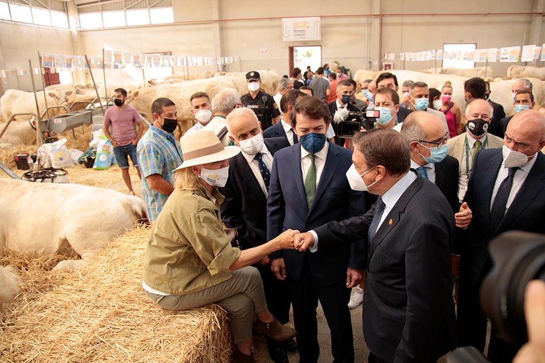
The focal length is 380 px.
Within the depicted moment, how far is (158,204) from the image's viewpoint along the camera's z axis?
3.81 meters

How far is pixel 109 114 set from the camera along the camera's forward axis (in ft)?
22.2

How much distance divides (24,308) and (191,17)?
79.3ft

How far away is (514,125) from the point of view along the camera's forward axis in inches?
91.0

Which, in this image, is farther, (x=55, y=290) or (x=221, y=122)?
(x=221, y=122)

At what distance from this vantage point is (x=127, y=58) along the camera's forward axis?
1115cm

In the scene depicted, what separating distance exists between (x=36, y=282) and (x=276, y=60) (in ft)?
73.9

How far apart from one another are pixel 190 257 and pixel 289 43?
23.2 m

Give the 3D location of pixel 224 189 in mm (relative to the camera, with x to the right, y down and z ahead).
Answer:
(-366, 60, 2950)

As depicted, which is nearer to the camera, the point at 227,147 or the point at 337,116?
the point at 227,147

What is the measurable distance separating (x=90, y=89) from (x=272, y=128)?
58.5 feet

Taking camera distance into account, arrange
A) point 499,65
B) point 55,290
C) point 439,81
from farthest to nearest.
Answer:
1. point 499,65
2. point 439,81
3. point 55,290

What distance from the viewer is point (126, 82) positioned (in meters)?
19.4

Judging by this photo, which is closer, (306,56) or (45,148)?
(45,148)

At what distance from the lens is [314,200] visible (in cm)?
249

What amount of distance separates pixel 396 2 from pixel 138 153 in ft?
74.2

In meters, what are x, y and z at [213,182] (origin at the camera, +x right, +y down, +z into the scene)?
(-0.37, 0.01, 2.41)

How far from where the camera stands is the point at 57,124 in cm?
861

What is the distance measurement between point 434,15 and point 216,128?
22.6 m

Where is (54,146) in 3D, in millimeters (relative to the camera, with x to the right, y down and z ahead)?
(-4651, -738, 8305)

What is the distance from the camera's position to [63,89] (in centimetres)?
1761

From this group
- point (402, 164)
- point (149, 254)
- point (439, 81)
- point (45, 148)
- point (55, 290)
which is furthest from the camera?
point (439, 81)

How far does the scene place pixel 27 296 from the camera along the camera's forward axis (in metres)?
2.91
